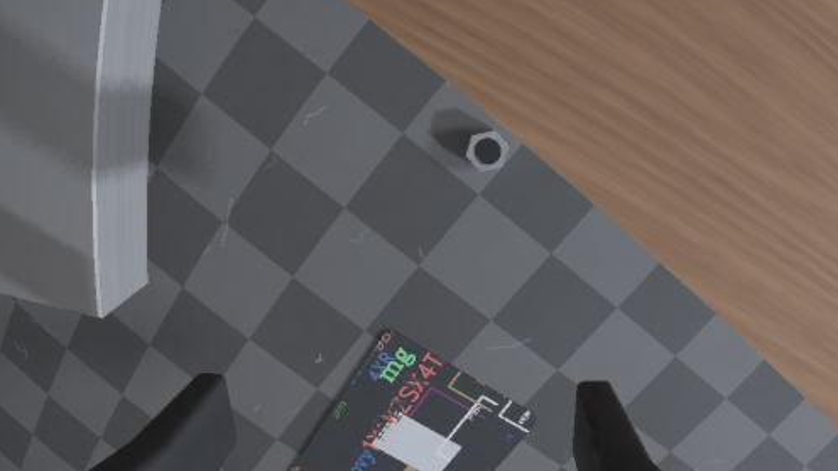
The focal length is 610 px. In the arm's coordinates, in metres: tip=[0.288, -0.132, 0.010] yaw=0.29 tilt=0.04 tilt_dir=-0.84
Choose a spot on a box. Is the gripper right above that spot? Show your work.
Box: pixel (27, 83)
Spot straight below the gripper: (416, 324)
Gap right in the picture ≈ -0.098 m
Gap up in the picture ≈ 0.075 m
Picture right, in the arm's axes = (cos(yaw), sin(yaw)) = (cos(0.29), sin(0.29)) = (0.958, 0.286)
Picture up, in the arm's axes = (-sin(yaw), cos(yaw)) = (-0.286, 0.958)
Move = gap right × picture right + gap up × picture up = -0.098 × (0.958, 0.286) + 0.075 × (-0.286, 0.958) = (-0.115, 0.044) m
Target = tip + move = (0.288, -0.132) + (-0.115, 0.044) = (0.173, -0.088) m
Length of the move = √((-0.115)² + 0.044²) = 0.123 m
Lined up (within 0.02 m)? 0.123 ≥ 0.02, so no
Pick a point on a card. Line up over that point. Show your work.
Card: pixel (399, 454)
Spot straight below the gripper: (416, 324)
Gap right in the picture ≈ -0.007 m
Gap up in the picture ≈ -0.046 m
Picture right, in the arm's axes = (cos(yaw), sin(yaw)) = (cos(0.29), sin(0.29)) = (0.958, 0.286)
Picture up, in the arm's axes = (-sin(yaw), cos(yaw)) = (-0.286, 0.958)
Move = gap right × picture right + gap up × picture up = -0.007 × (0.958, 0.286) + (-0.046) × (-0.286, 0.958) = (0.006, -0.046) m
Target = tip + move = (0.288, -0.132) + (0.006, -0.046) = (0.294, -0.178) m
Length of the move = √(0.006² + (-0.046)²) = 0.046 m
Lined up to begin with (within 0.02 m)? 0.046 ≥ 0.02, so no
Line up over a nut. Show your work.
Nut: pixel (477, 161)
Spot straight below the gripper: (416, 324)
Gap right in the picture ≈ 0.017 m
Gap up in the picture ≈ 0.047 m
Picture right, in the arm's axes = (cos(yaw), sin(yaw)) = (cos(0.29), sin(0.29)) = (0.958, 0.286)
Picture up, in the arm's axes = (-sin(yaw), cos(yaw)) = (-0.286, 0.958)
Move = gap right × picture right + gap up × picture up = 0.017 × (0.958, 0.286) + 0.047 × (-0.286, 0.958) = (0.003, 0.050) m
Target = tip + move = (0.288, -0.132) + (0.003, 0.050) = (0.291, -0.082) m
Length of the move = √(0.003² + 0.050²) = 0.050 m
Lined up to begin with (within 0.02 m)? 0.050 ≥ 0.02, so no
